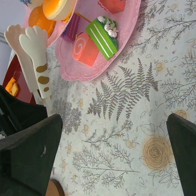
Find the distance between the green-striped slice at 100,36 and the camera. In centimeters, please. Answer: 32.6 centimeters.
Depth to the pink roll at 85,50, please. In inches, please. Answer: 13.8 inches.
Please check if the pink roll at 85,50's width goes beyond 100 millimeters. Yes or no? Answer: No.
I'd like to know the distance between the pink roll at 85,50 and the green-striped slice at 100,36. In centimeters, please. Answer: 4.3 centimeters.
